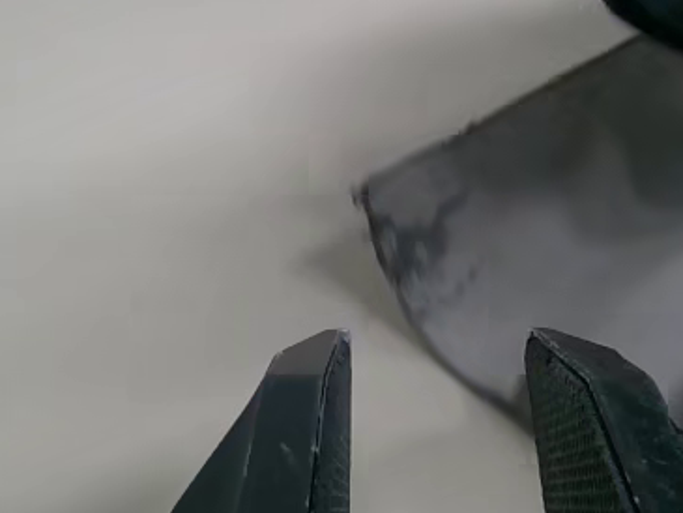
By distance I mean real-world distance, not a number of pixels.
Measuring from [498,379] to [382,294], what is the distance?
1.58 inches

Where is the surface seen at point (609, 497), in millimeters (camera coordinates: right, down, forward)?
(25, 22, 66)

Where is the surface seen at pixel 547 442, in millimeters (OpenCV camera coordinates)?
(25, 23, 89)

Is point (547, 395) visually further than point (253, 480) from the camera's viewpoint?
Yes

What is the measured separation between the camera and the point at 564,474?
8.1 cm

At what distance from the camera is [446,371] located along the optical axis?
0.181 metres

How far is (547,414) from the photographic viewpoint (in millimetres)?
90

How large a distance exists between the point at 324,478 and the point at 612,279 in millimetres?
152

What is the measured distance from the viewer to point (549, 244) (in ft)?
0.689

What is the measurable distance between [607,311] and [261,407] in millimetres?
141

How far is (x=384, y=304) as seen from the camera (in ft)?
0.651

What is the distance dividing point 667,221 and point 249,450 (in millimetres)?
180

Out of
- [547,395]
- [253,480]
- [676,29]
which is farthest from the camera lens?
[676,29]

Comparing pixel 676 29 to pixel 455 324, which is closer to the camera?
pixel 676 29

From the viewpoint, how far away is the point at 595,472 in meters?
0.070

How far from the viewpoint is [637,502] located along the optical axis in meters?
0.062

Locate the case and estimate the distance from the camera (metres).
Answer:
[650, 249], 0.207 metres

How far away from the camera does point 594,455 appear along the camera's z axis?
0.071 m
